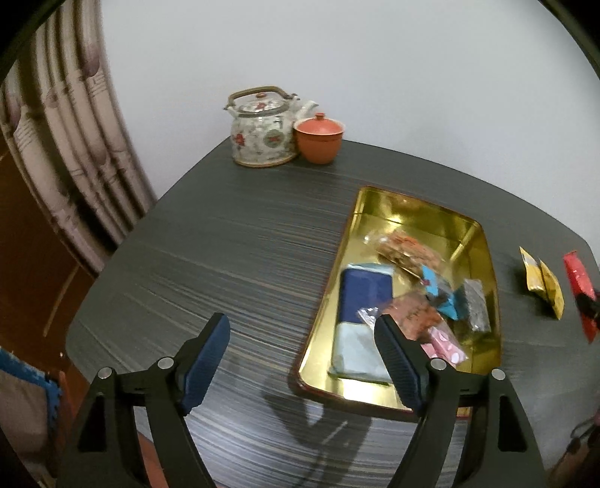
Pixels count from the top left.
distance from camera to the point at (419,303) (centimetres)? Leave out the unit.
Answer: 18.8
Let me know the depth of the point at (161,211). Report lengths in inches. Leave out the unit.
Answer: 12.5
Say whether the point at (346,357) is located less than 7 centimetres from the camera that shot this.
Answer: No.
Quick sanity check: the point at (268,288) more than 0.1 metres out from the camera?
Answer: Yes.
